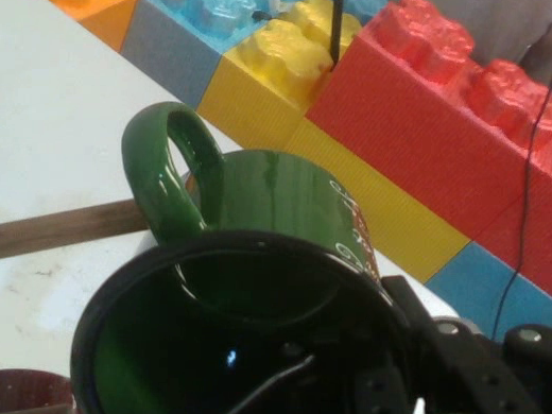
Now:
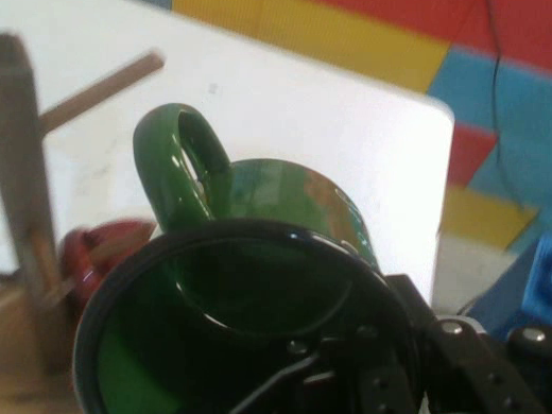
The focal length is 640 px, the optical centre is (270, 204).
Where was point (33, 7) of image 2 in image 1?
[52, 57]
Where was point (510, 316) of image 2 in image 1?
out of view
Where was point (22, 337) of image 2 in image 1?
out of view
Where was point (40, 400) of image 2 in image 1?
out of view
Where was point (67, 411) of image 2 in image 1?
out of view
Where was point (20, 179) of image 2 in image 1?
out of view
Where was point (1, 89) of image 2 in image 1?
out of view
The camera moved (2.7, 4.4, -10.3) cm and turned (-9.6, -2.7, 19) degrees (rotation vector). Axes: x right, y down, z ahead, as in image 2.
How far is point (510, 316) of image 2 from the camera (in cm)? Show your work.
In image 1: out of view, so can't triangulate
Depth by eye ≈ 95.2 cm
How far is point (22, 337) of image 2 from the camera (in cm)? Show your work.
In image 1: out of view, so can't triangulate
Depth by eye ≈ 47.9 cm
